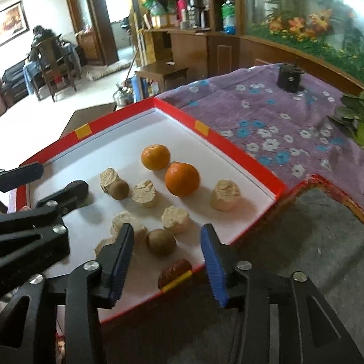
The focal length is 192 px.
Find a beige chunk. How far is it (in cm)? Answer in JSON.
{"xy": [175, 219], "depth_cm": 16.8}
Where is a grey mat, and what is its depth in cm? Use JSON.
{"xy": [317, 239], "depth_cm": 14.7}
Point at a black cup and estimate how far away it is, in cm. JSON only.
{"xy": [290, 79], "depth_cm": 33.5}
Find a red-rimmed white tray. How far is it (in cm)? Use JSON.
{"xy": [240, 152], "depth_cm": 20.4}
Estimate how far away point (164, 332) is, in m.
0.12
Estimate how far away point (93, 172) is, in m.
0.24
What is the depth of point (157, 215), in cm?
18.9
